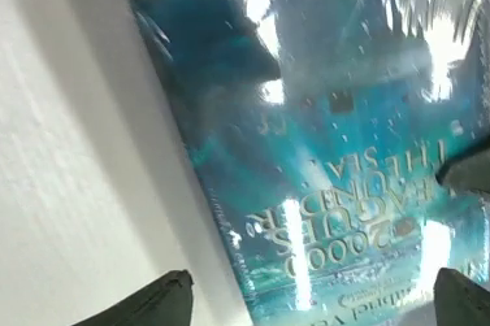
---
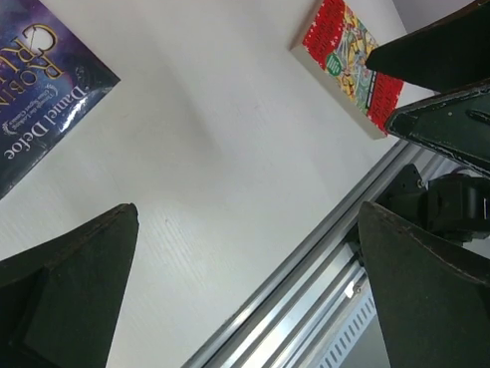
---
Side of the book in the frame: left.
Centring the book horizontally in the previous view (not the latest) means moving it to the left.
